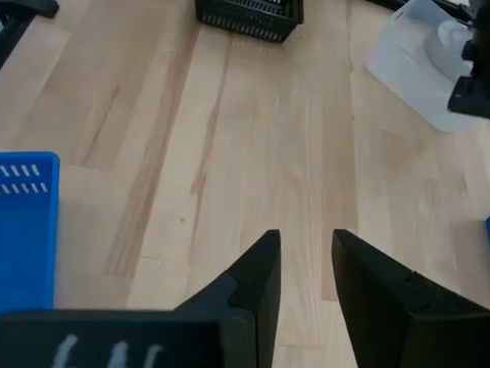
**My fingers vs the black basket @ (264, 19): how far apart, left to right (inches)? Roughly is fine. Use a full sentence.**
The lateral move that lines the hand up with the black basket @ (264, 19) is 1 in left.

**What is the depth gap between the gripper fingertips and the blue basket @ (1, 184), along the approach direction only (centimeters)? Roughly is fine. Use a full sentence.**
Along the gripper's pointing direction, the blue basket @ (1, 184) lies ahead of the fingertips by 17 cm.

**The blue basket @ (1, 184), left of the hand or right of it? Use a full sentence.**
To center on the blue basket @ (1, 184), the arm must translate left.

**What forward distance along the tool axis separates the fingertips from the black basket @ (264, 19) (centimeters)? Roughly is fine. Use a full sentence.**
Looking down the gripper's axis, the fingertips are behind the black basket @ (264, 19) by 40 cm.

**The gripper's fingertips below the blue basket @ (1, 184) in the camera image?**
Yes.

